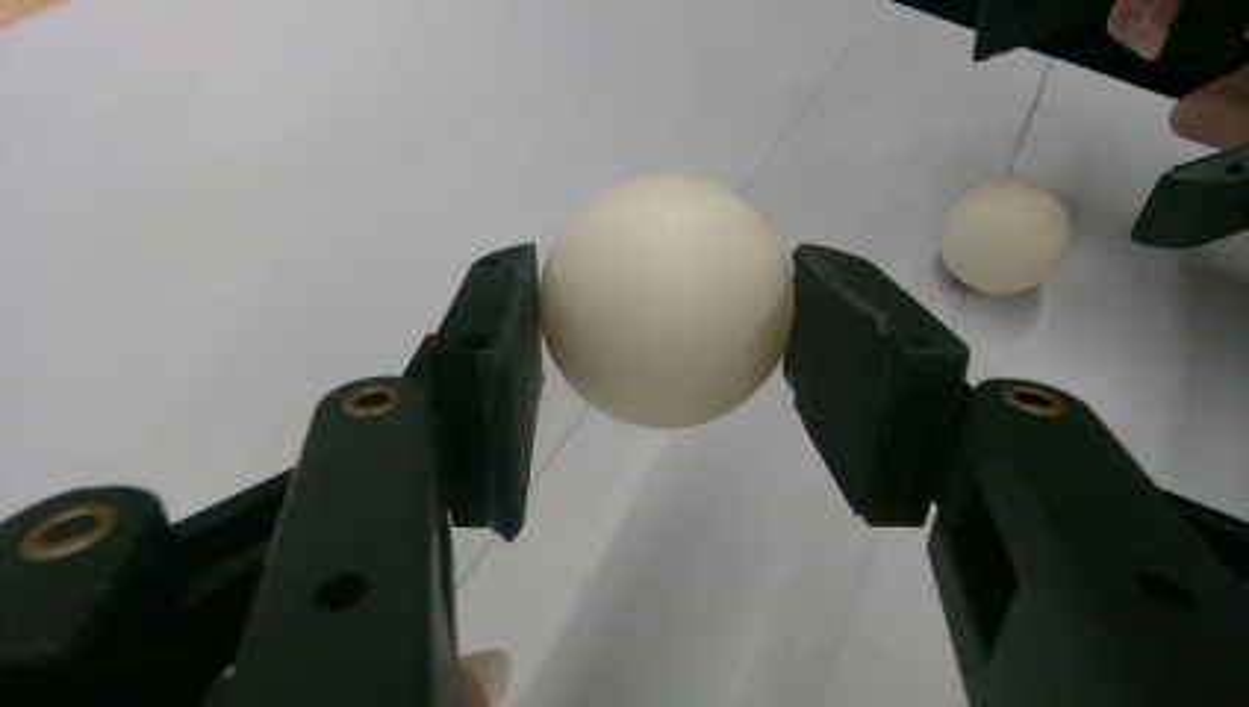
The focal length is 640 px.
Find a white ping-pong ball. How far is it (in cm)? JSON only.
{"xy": [670, 304], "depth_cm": 8.3}
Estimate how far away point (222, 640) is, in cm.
6.6
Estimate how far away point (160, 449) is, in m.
0.17
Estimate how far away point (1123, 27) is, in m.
0.20
